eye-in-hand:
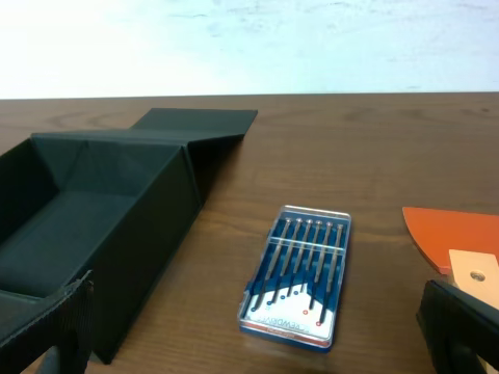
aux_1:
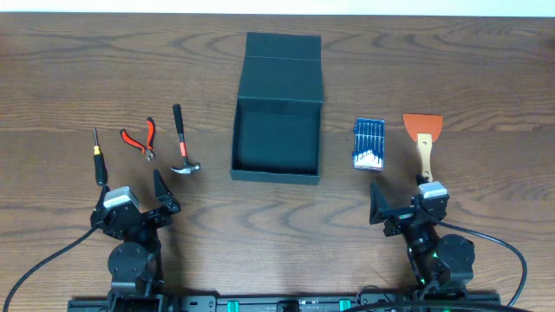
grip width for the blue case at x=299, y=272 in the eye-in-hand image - 72 millimeters
